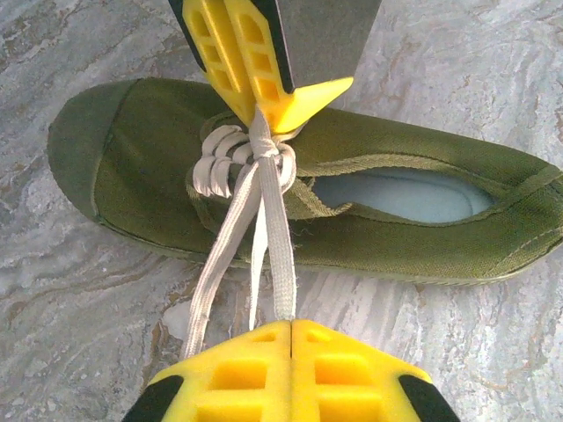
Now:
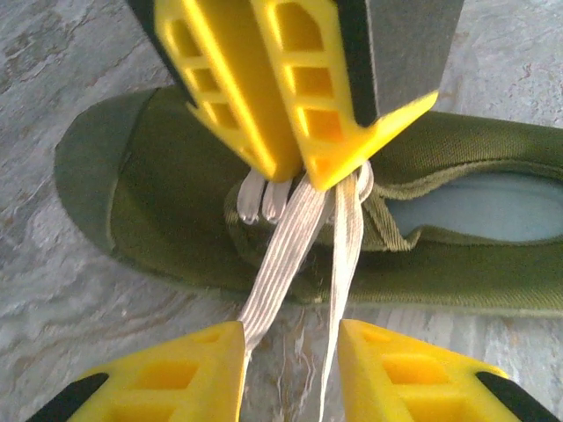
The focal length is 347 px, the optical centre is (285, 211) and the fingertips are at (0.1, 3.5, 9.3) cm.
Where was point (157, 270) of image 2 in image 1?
[133, 235]
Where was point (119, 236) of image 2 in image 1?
[101, 205]
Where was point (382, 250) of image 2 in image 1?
[312, 217]
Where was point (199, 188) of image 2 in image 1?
[168, 166]
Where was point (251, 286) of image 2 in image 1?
[209, 251]
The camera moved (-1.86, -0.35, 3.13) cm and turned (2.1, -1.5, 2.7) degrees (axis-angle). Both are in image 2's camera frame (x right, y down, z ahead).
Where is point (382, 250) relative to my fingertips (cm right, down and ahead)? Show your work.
Match in image 1: (312, 217)
Lens distortion: small
With the camera's turn undone = (312, 217) rotated by (-2.1, 1.5, -2.7) degrees = (322, 228)
Parallax in x = 322 - 382 = -60 px
Pixels from centre = 322 - 285 = 37 px
Depth = (focal length * move right - pixels from centre * move ahead) / parallax = (347 * (-1.86) - 37 * 3.13) / (-60) = (-645.42 - 115.81) / (-60) = -761.23 / (-60) = 12.7 cm
Right of the camera = (x - centre x) * depth / focal length = (382 - 285) * 12.7 / 347 = 3.6 cm
Down from the camera = (y - centre y) * depth / focal length = (250 - 211) * 12.7 / 347 = 1.4 cm
From the fingertips = (right, down, depth) - fingertips = (3.6, 1.4, 12.7) - (0.1, 3.5, 9.3) = (3.5, -2.1, 3.4) cm
If I closed now, would that point be between the fingertips? no
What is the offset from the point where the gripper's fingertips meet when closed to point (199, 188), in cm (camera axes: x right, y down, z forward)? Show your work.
Match in image 1: (168, 166)
Lens distortion: small
With the camera's turn undone = (168, 166) rotated by (-2.1, 1.5, -2.7) degrees = (177, 184)
Parallax in x = 177 - 199 = -22 px
Pixels from centre = 177 - 285 = -108 px
Depth = (focal length * move right - pixels from centre * move ahead) / parallax = (347 * (-1.86) - (-108) * 3.13) / (-22) = (-645.42 - (-338.04)) / (-22) = -307.38 / (-22) = 14.0 cm
Right of the camera = (x - centre x) * depth / focal length = (199 - 285) * 14.0 / 347 = -3.5 cm
Down from the camera = (y - centre y) * depth / focal length = (188 - 211) * 14.0 / 347 = -0.9 cm
From the fingertips = (right, down, depth) - fingertips = (-3.5, -0.9, 14.0) - (0.1, 3.5, 9.3) = (-3.6, -4.4, 4.7) cm
If I closed now, would that point be between the fingertips? no
